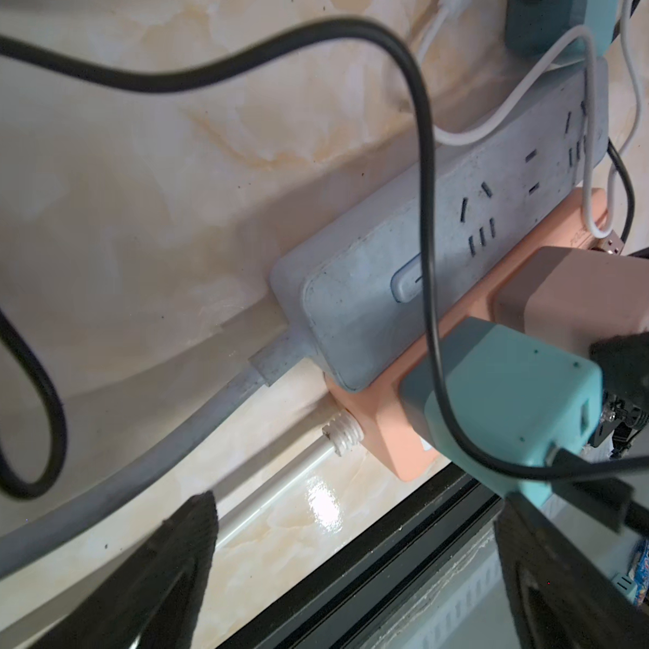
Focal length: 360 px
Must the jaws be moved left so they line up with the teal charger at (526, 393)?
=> no
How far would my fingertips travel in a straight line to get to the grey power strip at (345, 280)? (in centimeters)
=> 6.0
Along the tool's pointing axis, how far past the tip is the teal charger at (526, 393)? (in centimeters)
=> 1.7
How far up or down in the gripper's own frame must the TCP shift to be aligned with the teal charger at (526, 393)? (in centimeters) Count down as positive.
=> -2.5
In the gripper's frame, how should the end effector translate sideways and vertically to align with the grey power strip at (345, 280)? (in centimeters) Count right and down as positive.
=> -0.1, -5.0
